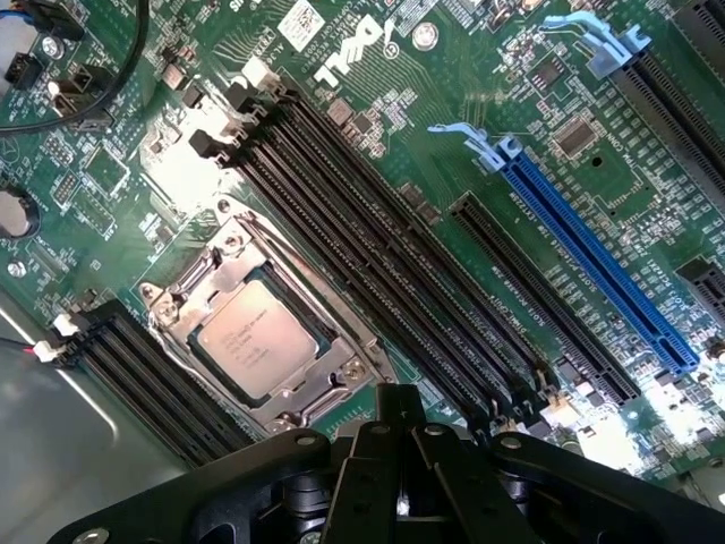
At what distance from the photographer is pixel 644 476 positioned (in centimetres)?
16.9

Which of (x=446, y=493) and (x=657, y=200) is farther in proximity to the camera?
(x=657, y=200)

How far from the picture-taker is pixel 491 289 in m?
0.161

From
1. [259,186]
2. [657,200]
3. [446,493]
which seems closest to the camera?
[446,493]

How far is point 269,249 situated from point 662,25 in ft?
0.474

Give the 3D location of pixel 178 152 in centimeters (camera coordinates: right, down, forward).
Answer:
(-7.1, -4.9, 17.3)

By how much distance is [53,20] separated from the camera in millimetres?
156

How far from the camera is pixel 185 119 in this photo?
0.168 meters

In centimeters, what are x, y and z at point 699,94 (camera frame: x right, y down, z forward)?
(9.9, -5.4, 13.0)

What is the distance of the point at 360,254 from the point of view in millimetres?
163

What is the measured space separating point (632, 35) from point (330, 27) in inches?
3.52

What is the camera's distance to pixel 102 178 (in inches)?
7.24

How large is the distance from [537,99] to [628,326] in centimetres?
8.4

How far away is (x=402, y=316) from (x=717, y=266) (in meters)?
0.101

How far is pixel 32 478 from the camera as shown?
0.584ft

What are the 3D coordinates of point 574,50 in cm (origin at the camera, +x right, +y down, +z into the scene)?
(6.4, -6.9, 13.3)

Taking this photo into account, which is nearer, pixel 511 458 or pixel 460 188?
pixel 511 458

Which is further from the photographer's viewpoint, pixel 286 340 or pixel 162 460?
pixel 162 460

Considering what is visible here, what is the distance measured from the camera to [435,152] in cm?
15.1

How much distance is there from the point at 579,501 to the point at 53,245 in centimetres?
22.3

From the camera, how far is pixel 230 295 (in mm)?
177

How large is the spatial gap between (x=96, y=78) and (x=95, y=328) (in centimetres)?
10.2

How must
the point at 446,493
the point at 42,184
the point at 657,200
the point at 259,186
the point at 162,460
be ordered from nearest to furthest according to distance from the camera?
1. the point at 446,493
2. the point at 657,200
3. the point at 259,186
4. the point at 42,184
5. the point at 162,460
